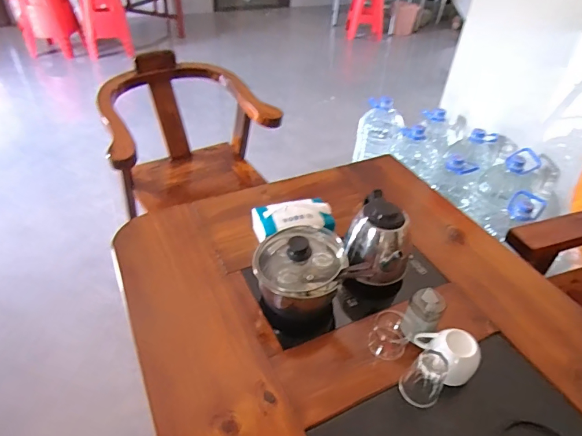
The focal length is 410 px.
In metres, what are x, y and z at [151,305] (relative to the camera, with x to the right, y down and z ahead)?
(-0.253, 0.159, 0.739)

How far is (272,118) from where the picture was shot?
1529 millimetres

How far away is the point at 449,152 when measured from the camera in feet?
6.31

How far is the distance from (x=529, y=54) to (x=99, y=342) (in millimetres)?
2421

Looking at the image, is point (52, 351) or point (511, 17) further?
point (511, 17)

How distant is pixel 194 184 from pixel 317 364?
1138 millimetres

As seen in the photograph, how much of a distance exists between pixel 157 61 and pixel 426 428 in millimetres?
1520

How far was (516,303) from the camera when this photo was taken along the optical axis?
0.77 m

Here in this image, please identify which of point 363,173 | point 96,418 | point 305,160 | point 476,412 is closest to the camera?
point 476,412

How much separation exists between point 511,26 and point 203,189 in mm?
1672

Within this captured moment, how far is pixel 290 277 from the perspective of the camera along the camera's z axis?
709mm

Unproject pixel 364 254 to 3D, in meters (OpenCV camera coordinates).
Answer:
(0.139, 0.069, 0.770)

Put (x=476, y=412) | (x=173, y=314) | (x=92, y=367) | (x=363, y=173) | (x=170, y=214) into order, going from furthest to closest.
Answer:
1. (x=92, y=367)
2. (x=363, y=173)
3. (x=170, y=214)
4. (x=173, y=314)
5. (x=476, y=412)

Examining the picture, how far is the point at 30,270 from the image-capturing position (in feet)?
5.55

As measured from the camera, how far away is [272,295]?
2.388 feet

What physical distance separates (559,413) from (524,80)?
2.04 metres

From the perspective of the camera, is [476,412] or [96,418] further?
[96,418]

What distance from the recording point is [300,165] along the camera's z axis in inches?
99.88

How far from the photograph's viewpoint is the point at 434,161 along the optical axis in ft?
6.02

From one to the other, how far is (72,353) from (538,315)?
150.0cm

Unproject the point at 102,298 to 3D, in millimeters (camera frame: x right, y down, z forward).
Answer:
(-746, 318, 1619)

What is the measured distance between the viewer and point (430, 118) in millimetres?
2052

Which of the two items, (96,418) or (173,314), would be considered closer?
(173,314)
